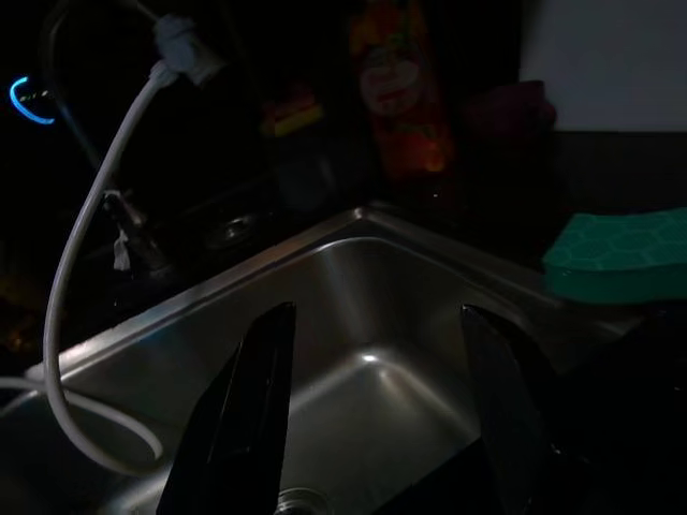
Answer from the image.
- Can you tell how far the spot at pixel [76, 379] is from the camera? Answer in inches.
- about 18.2 in
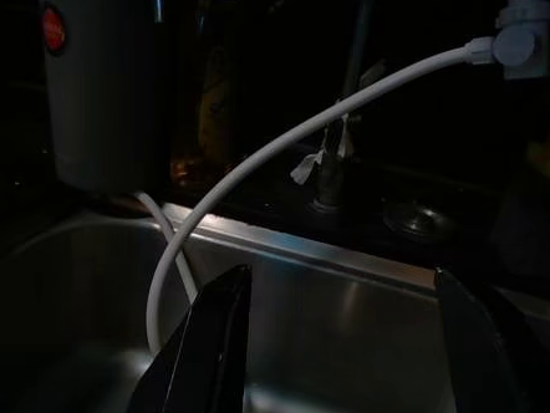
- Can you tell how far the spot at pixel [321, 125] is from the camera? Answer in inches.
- about 15.9 in
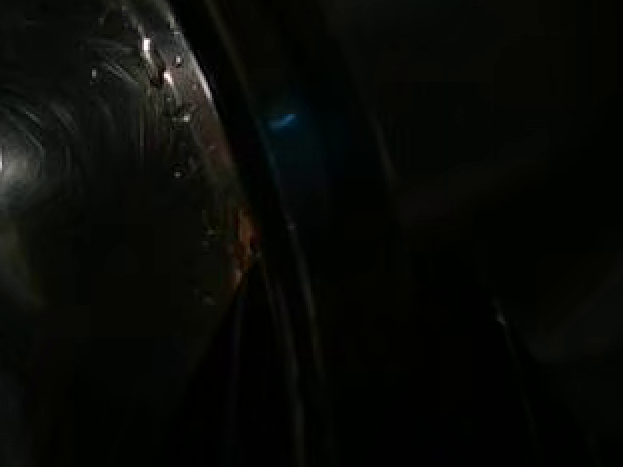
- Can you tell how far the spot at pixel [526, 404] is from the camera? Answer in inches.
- about 2.8 in
